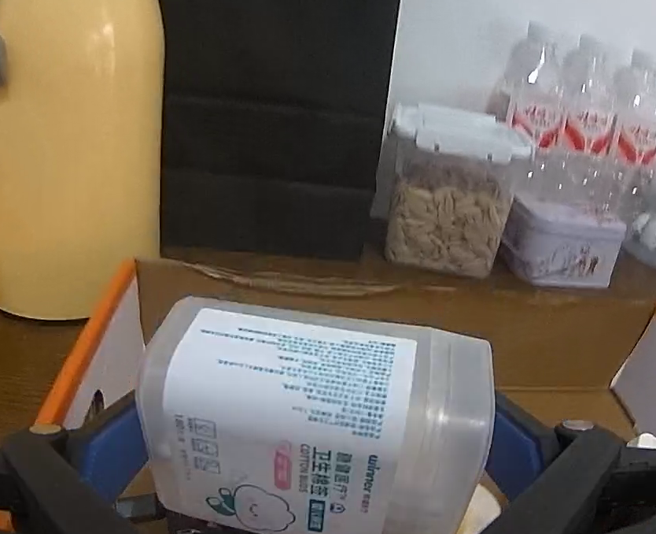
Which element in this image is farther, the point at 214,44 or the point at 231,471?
the point at 214,44

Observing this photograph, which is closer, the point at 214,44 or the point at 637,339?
the point at 637,339

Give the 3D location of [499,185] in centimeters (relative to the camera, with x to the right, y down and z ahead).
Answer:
(14.3, -6.7, 47.3)

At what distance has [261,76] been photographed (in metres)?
0.450

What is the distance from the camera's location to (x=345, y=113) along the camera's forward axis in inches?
18.20

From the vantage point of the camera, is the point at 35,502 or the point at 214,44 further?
the point at 214,44

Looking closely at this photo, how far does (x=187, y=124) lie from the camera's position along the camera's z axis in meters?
0.465

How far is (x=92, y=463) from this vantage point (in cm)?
10.8

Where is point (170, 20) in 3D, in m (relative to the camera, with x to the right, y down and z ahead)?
(-0.126, -0.198, 0.431)

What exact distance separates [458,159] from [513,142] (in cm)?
5.2

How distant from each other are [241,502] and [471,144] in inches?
15.09

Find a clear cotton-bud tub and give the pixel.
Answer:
(315, 428)

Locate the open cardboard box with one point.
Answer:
(397,309)

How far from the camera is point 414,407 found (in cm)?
11.1

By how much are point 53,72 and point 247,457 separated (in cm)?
27.5

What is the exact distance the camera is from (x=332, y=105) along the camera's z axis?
460 mm

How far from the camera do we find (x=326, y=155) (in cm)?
47.7

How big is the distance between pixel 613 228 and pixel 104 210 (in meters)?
0.439

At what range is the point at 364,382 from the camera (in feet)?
0.375
